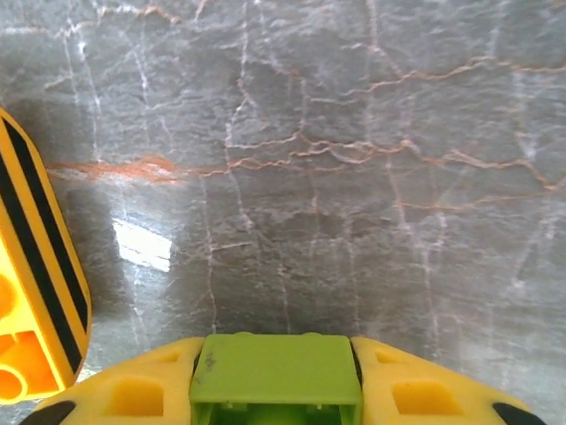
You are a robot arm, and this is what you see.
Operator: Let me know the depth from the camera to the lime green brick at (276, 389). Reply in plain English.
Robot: It's about 69 millimeters away.
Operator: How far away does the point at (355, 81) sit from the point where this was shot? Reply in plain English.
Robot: It's roughly 79 millimeters from the lens.
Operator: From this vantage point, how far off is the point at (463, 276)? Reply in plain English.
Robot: I'd say 90 millimeters.
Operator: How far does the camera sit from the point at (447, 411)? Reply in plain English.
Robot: Looks like 63 millimeters.
